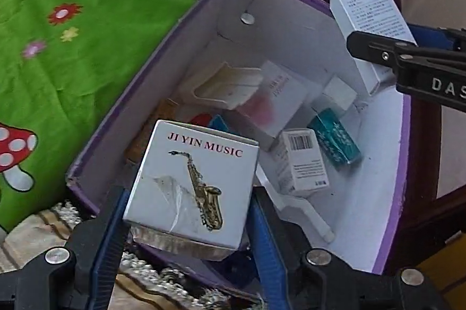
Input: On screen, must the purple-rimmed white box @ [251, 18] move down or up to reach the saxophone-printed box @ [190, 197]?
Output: Down.
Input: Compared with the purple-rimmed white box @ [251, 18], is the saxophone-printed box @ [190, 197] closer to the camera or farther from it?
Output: Closer.
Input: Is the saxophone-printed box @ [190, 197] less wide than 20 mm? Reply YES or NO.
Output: NO.
